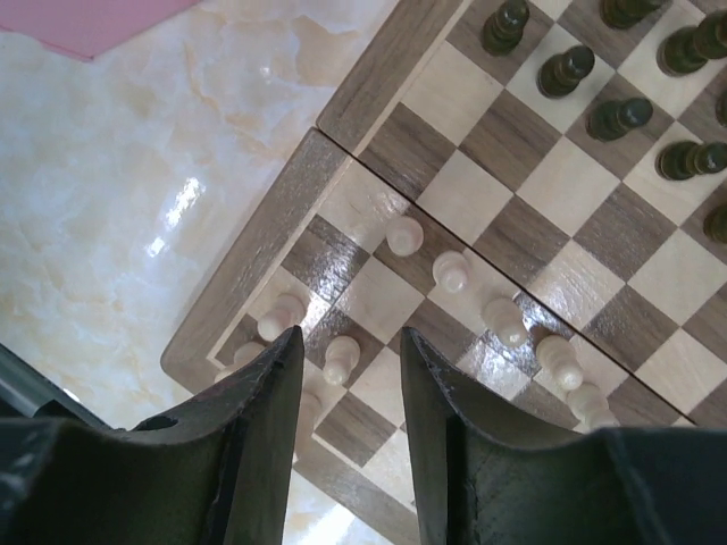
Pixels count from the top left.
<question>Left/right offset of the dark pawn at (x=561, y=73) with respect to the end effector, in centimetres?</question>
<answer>Close to 7.3 centimetres to the right.</answer>
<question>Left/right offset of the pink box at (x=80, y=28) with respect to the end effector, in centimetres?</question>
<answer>Close to 12.0 centimetres to the left.</answer>
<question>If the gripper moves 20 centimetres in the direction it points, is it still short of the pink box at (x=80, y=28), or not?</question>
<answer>no</answer>
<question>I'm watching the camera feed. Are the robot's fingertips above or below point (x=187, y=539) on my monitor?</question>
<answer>In the 2D image, the robot's fingertips are above point (x=187, y=539).</answer>
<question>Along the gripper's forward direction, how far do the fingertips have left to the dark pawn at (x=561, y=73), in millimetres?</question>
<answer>Close to 73 millimetres.</answer>
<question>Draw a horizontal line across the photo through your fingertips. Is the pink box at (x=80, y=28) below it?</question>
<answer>No.</answer>
